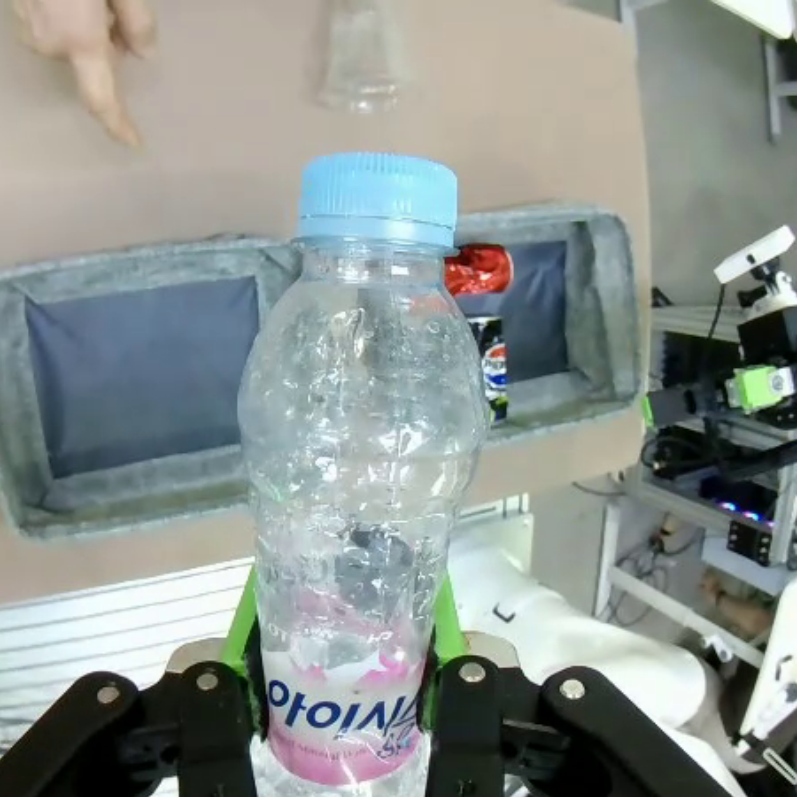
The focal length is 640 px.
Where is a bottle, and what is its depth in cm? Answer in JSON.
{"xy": [362, 402], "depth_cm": 10.5}
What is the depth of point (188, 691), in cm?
11.0
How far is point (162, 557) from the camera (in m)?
0.62
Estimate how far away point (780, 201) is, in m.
2.06
